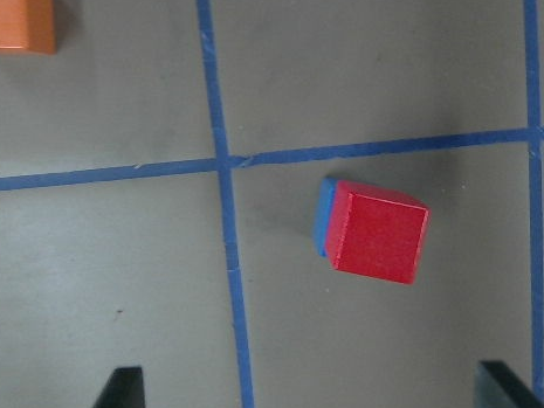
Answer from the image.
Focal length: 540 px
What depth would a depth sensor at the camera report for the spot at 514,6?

I'd estimate 15.4 inches.

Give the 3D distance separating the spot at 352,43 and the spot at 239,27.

Around 3.3 inches.

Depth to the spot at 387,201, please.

Around 12.7 inches.

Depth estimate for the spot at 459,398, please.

Around 17.7 inches.

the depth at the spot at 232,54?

The depth is 15.5 inches.

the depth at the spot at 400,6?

Its depth is about 15.4 inches.

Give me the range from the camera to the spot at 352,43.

Approximately 15.5 inches.

